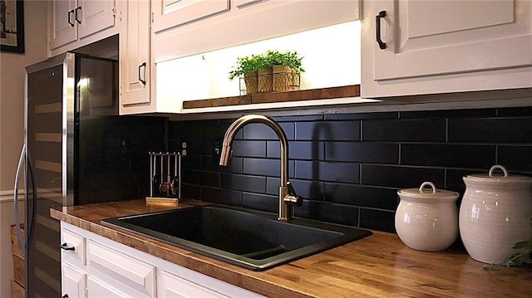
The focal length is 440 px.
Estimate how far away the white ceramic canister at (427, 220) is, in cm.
126.0
